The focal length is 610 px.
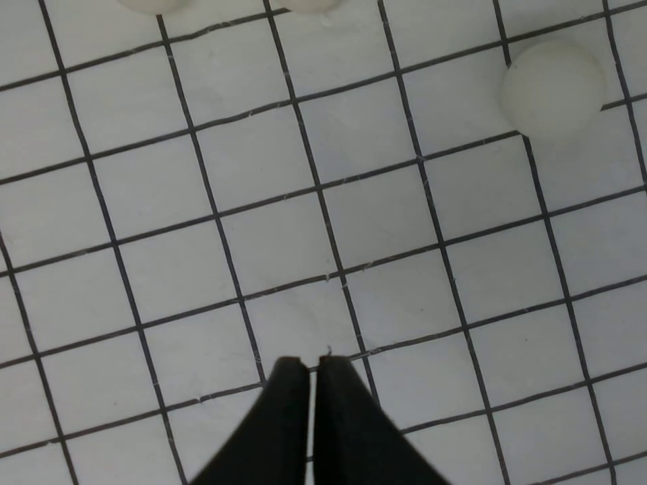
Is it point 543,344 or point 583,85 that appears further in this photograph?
point 543,344

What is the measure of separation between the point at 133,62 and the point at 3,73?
0.057 meters

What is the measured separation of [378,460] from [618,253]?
0.240 m

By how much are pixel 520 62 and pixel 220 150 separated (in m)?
0.131

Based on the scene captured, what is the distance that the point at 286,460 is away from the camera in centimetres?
7.8

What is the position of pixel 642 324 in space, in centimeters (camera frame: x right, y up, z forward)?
(14.5, -3.7, 28.4)

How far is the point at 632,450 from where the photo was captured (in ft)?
0.941

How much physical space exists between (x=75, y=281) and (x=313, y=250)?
0.108 m

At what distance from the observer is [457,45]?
27.3 centimetres

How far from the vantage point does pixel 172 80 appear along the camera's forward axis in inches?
10.55

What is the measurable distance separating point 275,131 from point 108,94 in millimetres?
76

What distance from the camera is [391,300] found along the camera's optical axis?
0.911 feet

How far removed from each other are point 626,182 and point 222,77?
0.611 ft

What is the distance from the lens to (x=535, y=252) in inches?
11.01

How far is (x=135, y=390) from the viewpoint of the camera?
273mm

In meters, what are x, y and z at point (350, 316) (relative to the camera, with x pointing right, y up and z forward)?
(0.012, -0.034, 0.277)

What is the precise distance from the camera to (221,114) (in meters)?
0.270

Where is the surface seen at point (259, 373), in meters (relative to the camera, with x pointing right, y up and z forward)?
(-0.029, -0.060, 0.276)

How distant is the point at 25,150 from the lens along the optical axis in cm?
26.6
